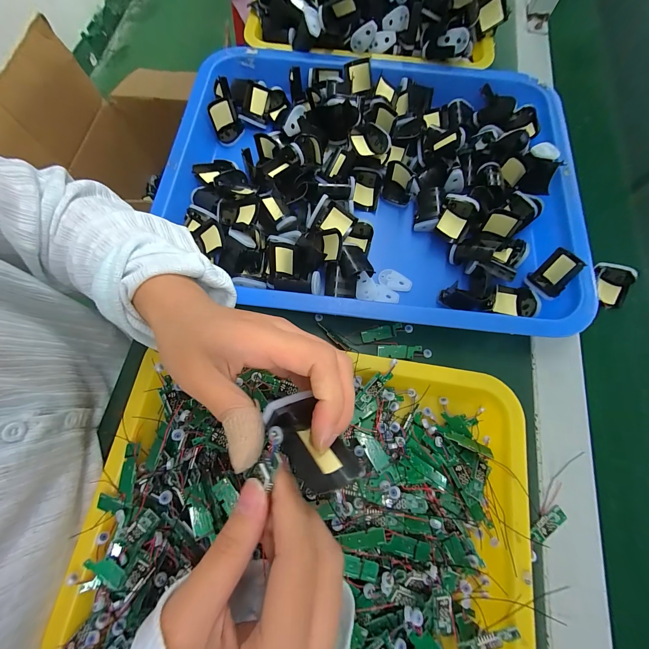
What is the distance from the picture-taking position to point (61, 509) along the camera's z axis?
0.204 metres

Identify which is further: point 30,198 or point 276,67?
point 276,67

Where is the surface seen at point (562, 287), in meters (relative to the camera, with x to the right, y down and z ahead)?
(0.230, -0.036, 0.280)

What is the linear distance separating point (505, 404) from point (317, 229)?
0.240 meters

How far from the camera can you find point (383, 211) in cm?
34.4

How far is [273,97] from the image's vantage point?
1.231 feet

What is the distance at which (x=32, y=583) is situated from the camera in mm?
185

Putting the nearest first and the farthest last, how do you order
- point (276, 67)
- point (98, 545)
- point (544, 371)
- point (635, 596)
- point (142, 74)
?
point (98, 545)
point (544, 371)
point (276, 67)
point (142, 74)
point (635, 596)

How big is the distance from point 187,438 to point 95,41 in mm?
2295

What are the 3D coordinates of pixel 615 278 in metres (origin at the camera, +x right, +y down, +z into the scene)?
(0.320, -0.051, 0.318)

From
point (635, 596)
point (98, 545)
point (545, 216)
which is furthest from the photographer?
point (635, 596)

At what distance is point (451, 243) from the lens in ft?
1.001

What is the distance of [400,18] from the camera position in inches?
14.27

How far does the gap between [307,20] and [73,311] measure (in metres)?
0.421

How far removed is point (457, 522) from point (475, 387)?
0.108m

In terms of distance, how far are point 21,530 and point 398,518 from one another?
0.246 meters

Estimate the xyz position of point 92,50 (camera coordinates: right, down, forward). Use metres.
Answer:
(-1.197, -1.414, 1.494)

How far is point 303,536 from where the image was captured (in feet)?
0.380

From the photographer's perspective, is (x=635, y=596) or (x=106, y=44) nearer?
(x=635, y=596)

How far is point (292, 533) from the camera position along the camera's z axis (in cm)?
11.5

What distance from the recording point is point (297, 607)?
102 millimetres

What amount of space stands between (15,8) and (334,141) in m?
1.810
